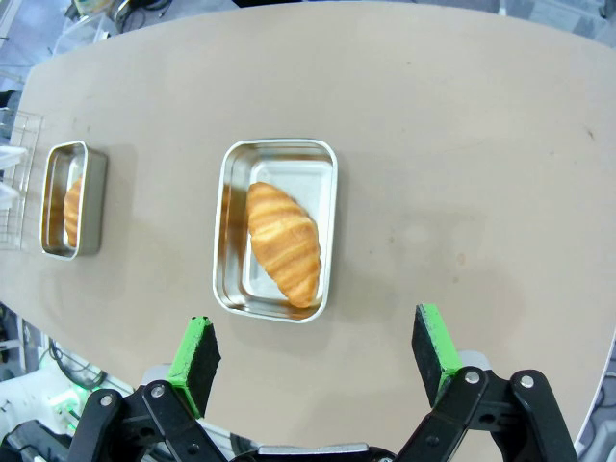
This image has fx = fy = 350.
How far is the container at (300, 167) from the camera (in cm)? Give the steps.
Physical size ≈ 19.1 cm
Opposite edges: (268, 318), (280, 139)
Size in pixels = √((280 − 268)² + (318 − 139)²) = 179 px
Depth = focal length × physical size ÷ size in pixels = 350 × 19.1 ÷ 179 = 37.3 cm
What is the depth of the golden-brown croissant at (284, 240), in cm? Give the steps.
Physical size ≈ 12.7 cm
Opposite edges: (275, 188), (296, 305)
Size in pixels = √((296 − 275)² + (305 − 188)²) = 119 px
Depth = focal length × physical size ÷ size in pixels = 350 × 12.7 ÷ 119 = 37.4 cm
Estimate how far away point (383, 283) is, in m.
0.367
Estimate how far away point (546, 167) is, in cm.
31.5
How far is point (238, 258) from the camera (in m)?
0.387
